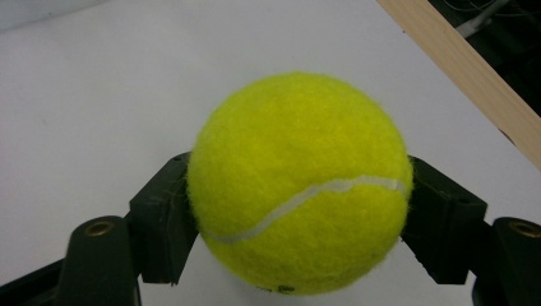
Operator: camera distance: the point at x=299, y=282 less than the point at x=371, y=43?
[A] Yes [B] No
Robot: [A]
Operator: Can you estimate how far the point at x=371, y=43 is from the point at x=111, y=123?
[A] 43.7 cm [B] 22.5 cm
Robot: [B]
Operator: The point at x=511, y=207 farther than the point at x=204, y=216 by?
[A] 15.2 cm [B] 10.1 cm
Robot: [A]
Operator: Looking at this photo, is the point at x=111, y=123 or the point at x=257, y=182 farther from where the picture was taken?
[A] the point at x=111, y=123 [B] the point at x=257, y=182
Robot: [A]
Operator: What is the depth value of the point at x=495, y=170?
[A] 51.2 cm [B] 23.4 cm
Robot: [B]
